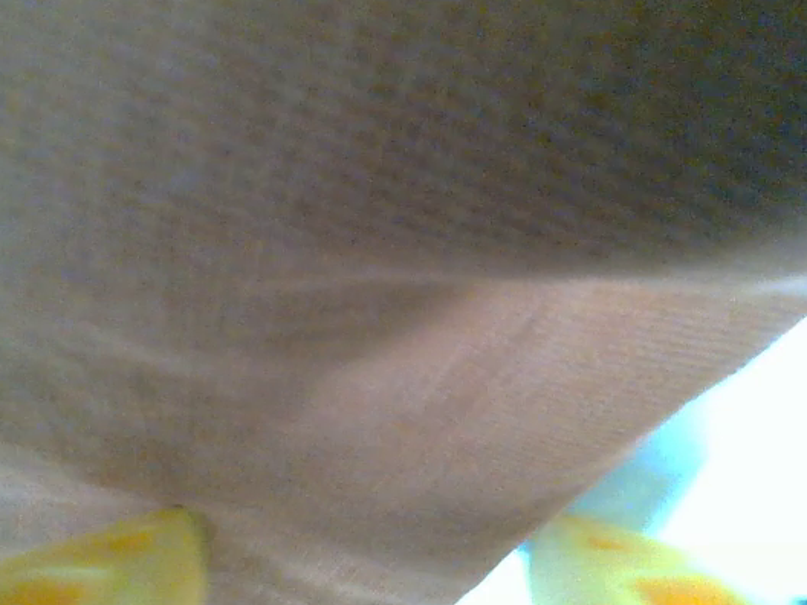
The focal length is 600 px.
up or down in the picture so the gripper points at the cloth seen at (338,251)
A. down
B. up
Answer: B
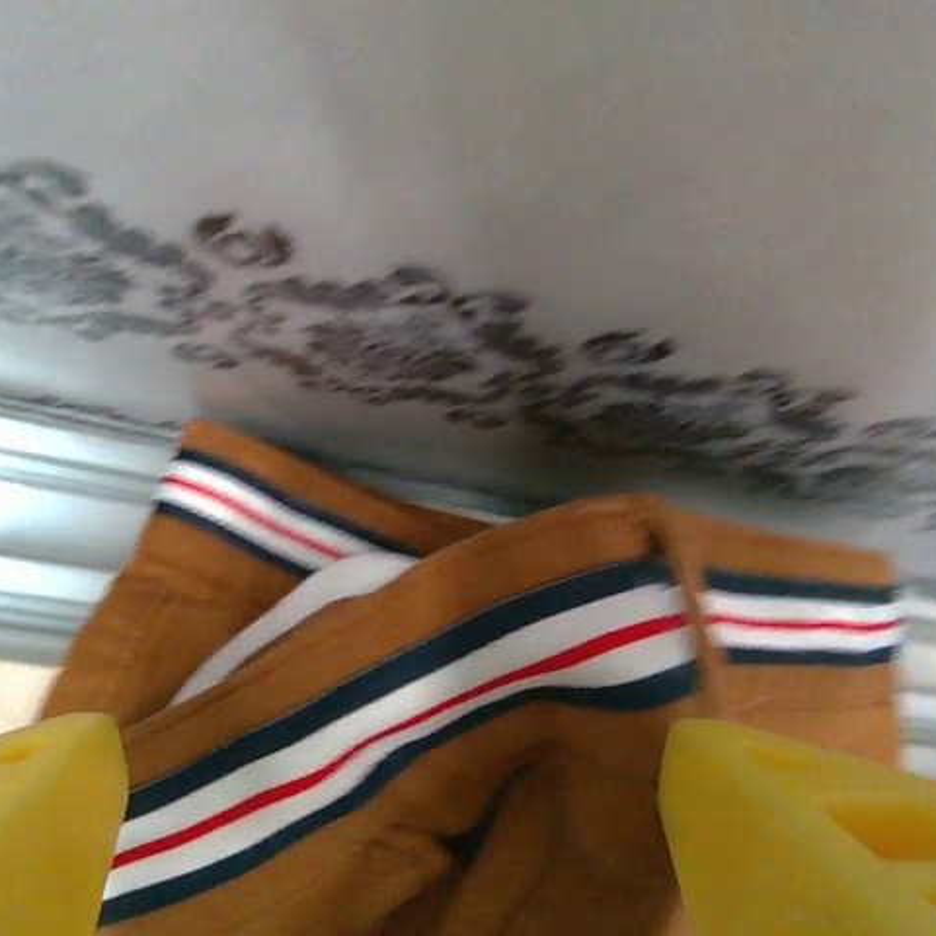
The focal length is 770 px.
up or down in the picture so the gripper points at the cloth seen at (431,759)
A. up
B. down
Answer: B
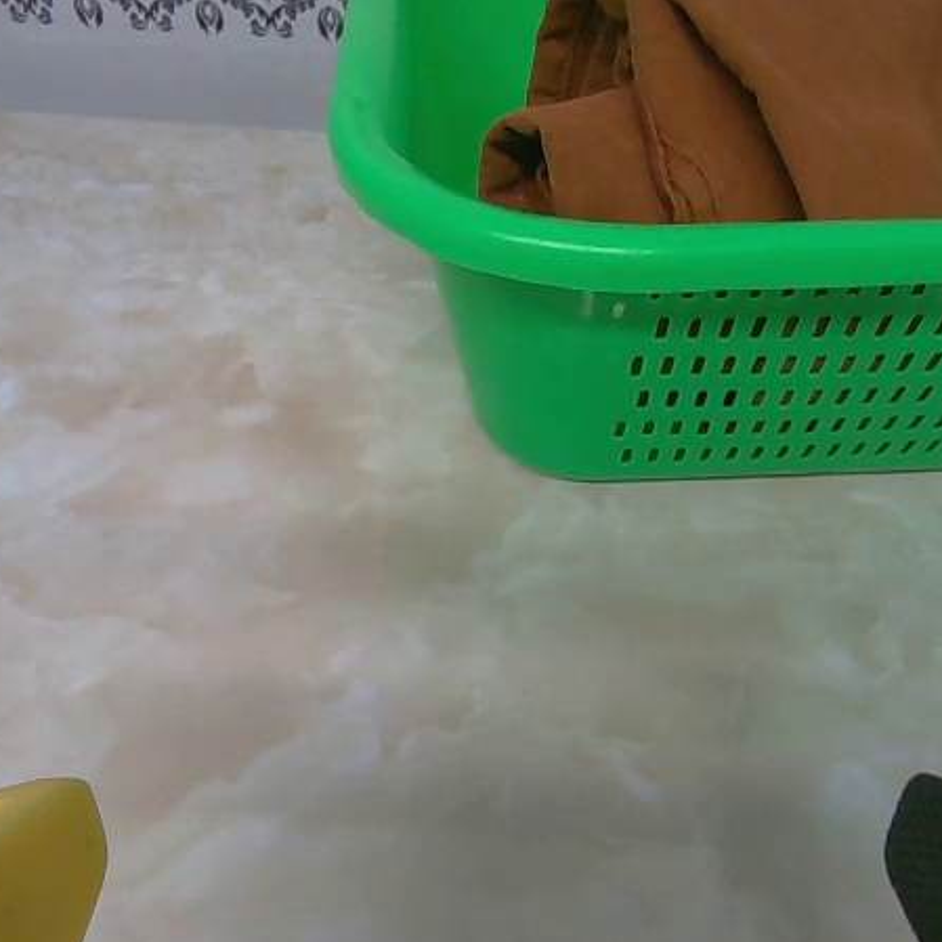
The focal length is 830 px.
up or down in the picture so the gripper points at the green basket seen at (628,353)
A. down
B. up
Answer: B
